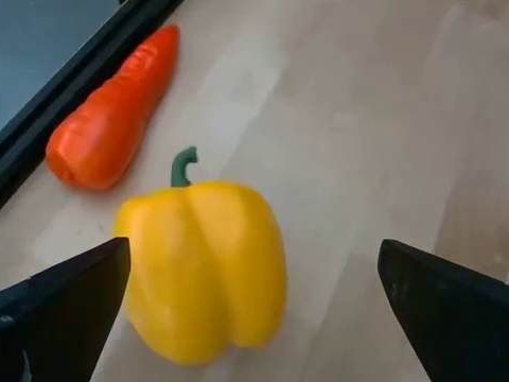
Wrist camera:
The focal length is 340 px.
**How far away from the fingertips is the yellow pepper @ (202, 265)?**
3.1 cm

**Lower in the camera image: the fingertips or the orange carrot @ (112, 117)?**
the fingertips

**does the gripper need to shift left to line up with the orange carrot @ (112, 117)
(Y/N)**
Y

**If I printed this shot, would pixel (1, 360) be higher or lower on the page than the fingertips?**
lower

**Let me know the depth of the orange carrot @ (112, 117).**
18.9 cm

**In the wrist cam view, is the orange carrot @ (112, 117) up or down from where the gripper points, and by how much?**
up 3.1 cm

